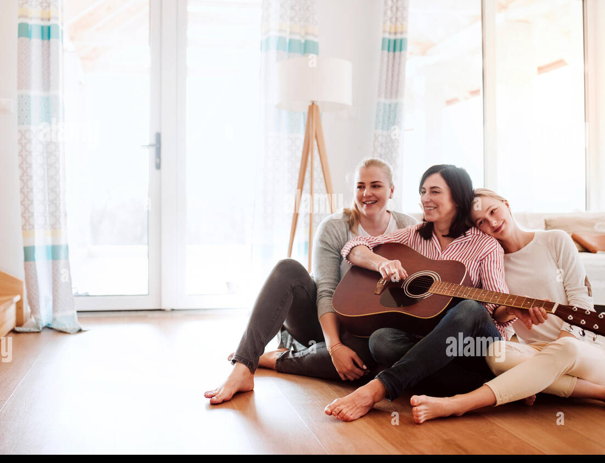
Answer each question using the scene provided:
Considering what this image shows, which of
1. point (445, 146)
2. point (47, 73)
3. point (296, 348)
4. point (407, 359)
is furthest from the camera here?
point (445, 146)

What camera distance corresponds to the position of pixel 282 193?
3.72m

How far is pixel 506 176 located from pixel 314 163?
168 centimetres

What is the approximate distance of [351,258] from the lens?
2.12m

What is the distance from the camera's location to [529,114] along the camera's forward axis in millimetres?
4416

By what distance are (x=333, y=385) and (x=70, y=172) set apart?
2450 mm

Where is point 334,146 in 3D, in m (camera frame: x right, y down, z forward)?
(0.22, -0.57, 3.95)

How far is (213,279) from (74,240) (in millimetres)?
937

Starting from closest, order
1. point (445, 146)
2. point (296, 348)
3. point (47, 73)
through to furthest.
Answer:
point (296, 348) < point (47, 73) < point (445, 146)

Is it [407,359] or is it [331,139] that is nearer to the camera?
[407,359]

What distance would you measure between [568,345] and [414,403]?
19.3 inches

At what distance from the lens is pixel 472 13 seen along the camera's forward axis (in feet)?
14.2

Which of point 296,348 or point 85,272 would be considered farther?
point 85,272

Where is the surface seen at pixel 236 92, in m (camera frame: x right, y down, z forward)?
(-0.45, -0.95, 4.00)

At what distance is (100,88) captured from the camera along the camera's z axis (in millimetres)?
3867

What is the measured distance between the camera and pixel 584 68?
4477mm

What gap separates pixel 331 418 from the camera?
180 centimetres

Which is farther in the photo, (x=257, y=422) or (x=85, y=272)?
(x=85, y=272)

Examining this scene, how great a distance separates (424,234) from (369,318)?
0.37 metres

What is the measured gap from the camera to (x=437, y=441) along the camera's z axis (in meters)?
1.59

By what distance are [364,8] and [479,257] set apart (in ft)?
8.69

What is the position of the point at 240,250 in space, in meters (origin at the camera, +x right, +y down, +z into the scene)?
(-0.43, 0.13, 4.04)

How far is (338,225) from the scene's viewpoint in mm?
2310
